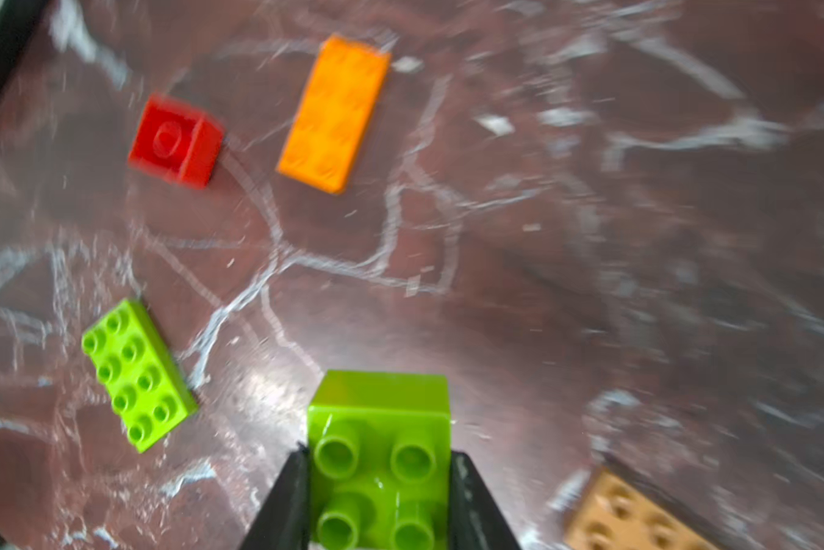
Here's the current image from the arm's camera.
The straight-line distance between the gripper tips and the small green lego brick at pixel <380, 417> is 16 millimeters.
